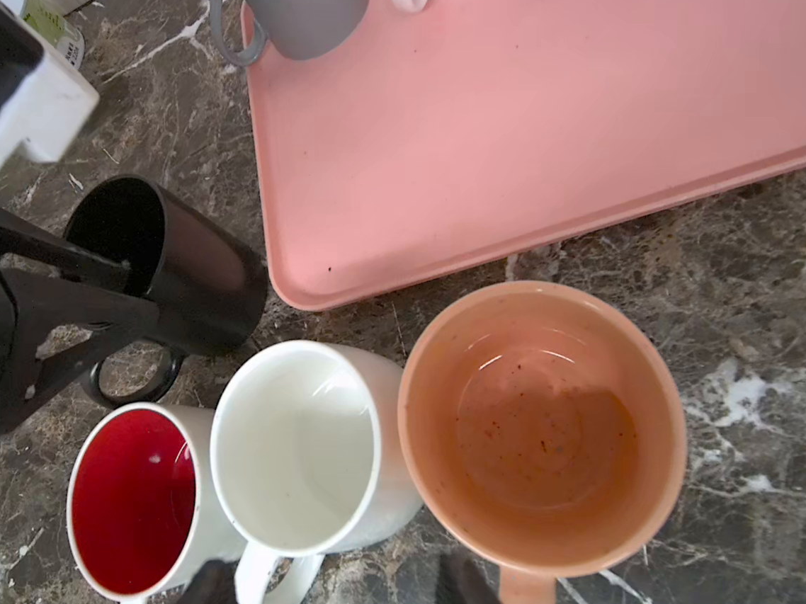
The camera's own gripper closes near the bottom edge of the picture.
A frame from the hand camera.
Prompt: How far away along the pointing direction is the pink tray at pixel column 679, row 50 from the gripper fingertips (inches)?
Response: About 8.6 in

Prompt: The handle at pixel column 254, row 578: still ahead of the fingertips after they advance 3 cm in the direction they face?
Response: Yes

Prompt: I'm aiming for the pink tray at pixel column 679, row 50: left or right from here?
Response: Right

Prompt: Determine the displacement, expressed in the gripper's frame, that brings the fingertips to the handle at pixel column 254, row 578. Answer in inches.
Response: Left: 1.3 in, down: 3.9 in, forward: 2.8 in

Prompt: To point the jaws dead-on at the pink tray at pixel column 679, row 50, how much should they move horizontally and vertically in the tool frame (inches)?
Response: Right: 7.3 in, up: 3.5 in

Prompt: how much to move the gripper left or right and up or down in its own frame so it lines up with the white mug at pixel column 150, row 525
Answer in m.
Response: Left: 0.106 m, down: 0.141 m

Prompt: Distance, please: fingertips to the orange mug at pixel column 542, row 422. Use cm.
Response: About 17.0 cm

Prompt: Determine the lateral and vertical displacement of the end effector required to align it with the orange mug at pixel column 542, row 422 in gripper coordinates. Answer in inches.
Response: Right: 4.0 in, down: 2.5 in

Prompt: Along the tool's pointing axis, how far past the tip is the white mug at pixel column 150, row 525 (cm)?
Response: About 13.3 cm

